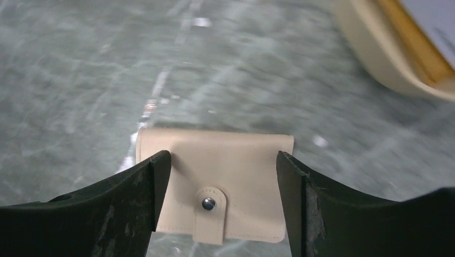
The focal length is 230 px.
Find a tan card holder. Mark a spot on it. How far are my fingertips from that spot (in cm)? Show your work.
Where the fingertips would meet: pixel (222, 156), depth ≈ 14.9 cm
Tan card holder: pixel (223, 171), depth ≈ 15.8 cm
Ahead = object depth - fingertip depth = 15.8 - 14.9 = 0.9 cm
Right of the fingertips ≈ 0.0 cm
Down from the fingertips ≈ 1.1 cm
Total distance = √(ahead² + right² + down²) = √(0.9² + 0.0² + 1.1²) = 1.4 cm
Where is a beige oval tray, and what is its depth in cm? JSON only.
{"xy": [365, 29], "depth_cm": 10.7}
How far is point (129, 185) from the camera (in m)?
0.093
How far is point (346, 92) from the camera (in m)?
0.147
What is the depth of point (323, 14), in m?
0.142
